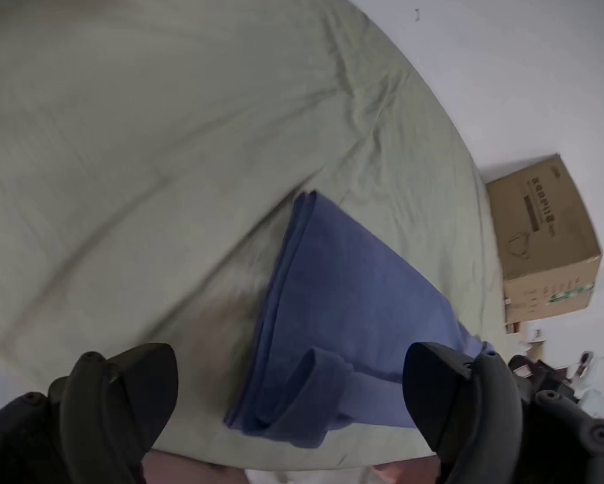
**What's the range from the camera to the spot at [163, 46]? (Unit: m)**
I'd say 0.131 m.

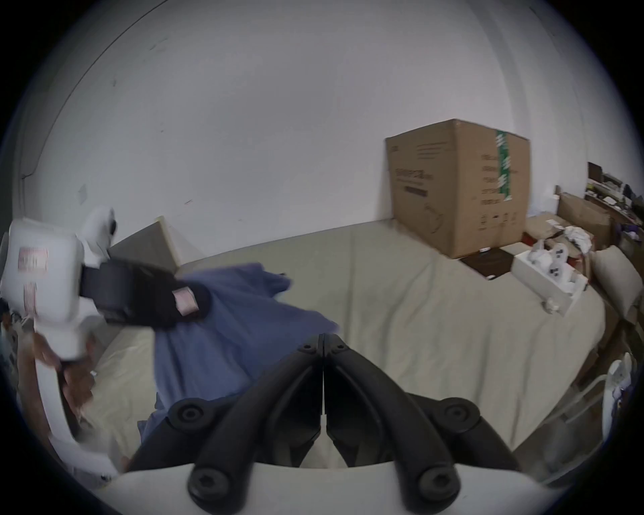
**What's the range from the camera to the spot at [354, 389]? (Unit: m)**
I'd say 0.064 m.

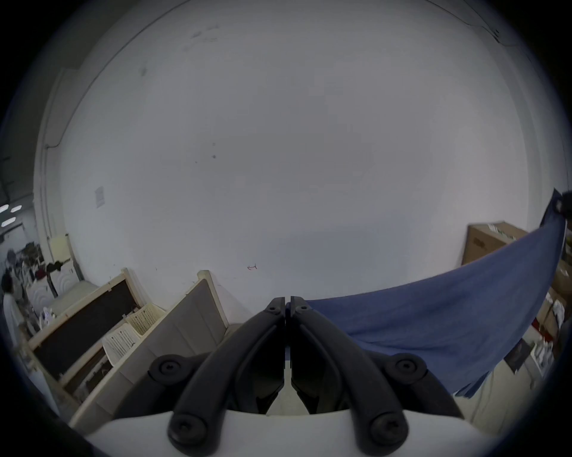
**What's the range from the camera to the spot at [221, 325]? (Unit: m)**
I'd say 0.815 m.

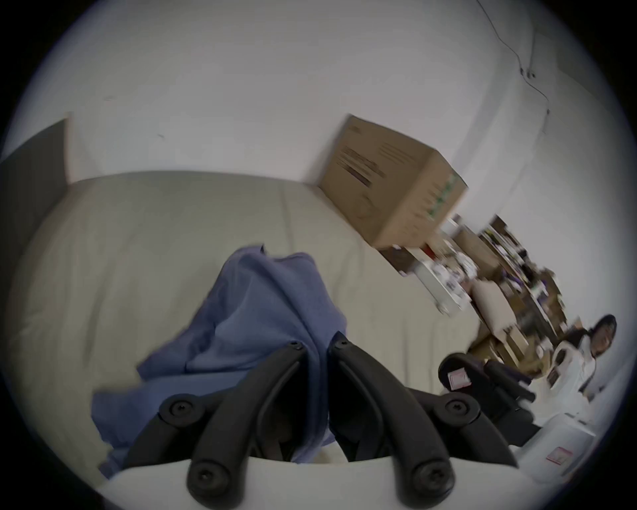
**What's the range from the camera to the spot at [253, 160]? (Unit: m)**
I'd say 0.860 m.

